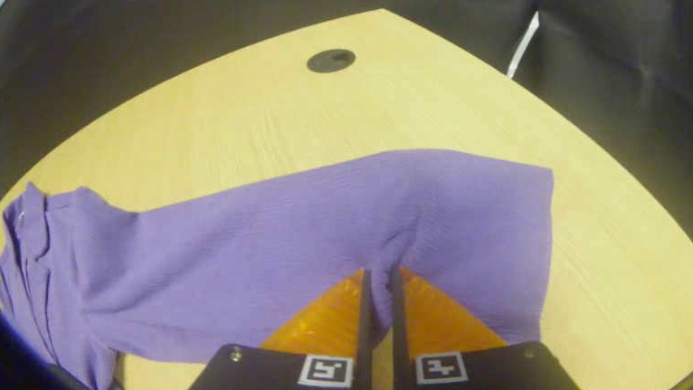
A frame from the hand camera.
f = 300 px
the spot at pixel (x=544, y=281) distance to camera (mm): 115
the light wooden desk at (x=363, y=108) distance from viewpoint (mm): 213
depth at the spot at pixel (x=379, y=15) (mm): 336
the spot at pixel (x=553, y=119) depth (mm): 172
